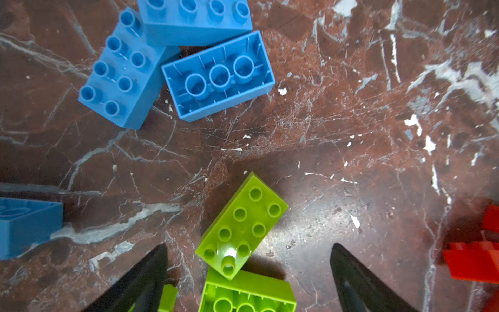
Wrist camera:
Operator: After turning the image a quarter turn clockwise, would the small lime green lego seen at column 252, row 212 sit below or above the blue lego seen at column 120, row 91?
Robot: below
Operator: If this photo were flipped upside down, would the small lime green lego seen at column 252, row 212 appear above the blue lego seen at column 120, row 91?
Robot: yes
Operator: Pulling a blind down over this picture from the top, which disappears first: the small lime green lego seen at column 252, row 212 or the blue lego seen at column 120, row 91?
Robot: the blue lego
Operator: Turned a quarter turn counterclockwise, would the small lime green lego seen at column 252, row 212 sit above the blue lego seen at column 120, row 91 in the picture?
Robot: yes
